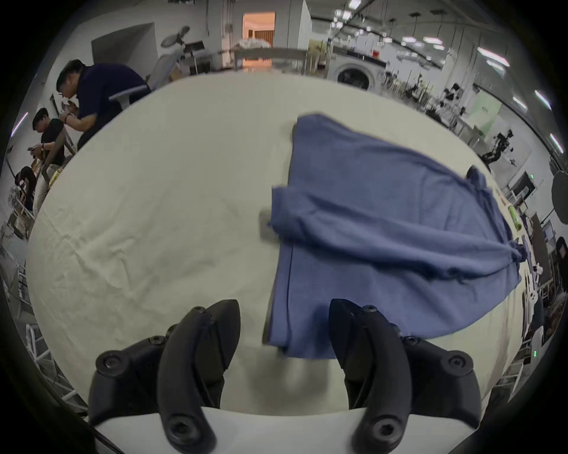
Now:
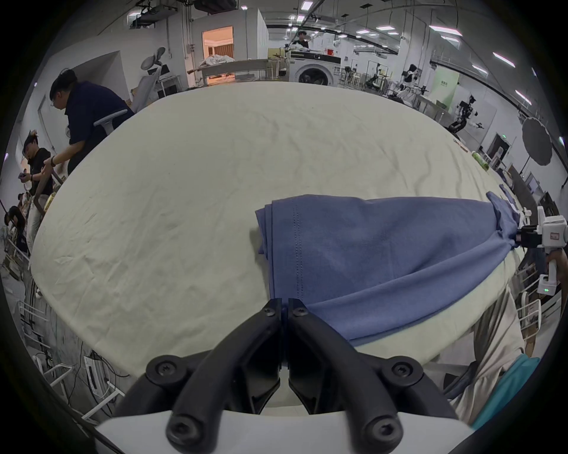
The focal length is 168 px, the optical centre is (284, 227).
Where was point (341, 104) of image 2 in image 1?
[392, 127]
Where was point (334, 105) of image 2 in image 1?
[384, 128]
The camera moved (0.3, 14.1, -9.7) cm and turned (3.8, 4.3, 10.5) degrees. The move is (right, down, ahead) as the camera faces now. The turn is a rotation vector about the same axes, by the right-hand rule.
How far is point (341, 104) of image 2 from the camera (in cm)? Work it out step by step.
Match in image 1: (392, 127)
Lens distortion: too large to triangulate
Estimated depth ≈ 42.8 cm
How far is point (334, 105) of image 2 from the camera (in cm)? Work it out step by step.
Match in image 1: (384, 128)
Lens distortion: too large to triangulate
Estimated depth ≈ 40.9 cm
